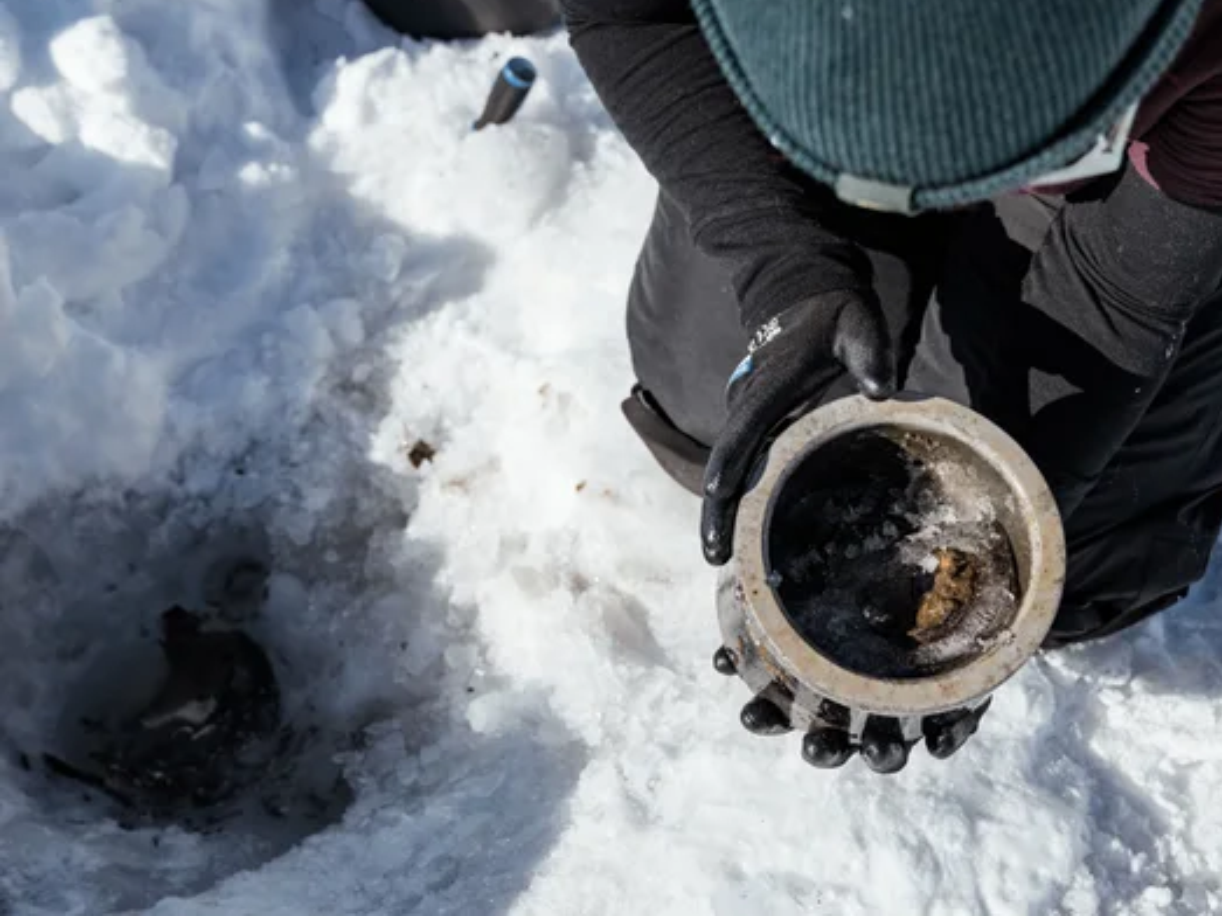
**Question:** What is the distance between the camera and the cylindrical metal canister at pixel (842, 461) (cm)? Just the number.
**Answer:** 91

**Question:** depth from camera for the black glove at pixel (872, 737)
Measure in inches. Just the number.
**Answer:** 36

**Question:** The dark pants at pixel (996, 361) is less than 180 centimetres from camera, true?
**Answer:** Yes.

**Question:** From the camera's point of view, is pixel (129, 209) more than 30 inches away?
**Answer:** Yes.

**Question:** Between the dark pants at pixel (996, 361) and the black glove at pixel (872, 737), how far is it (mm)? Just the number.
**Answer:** 222

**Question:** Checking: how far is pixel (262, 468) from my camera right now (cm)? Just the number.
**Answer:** 115

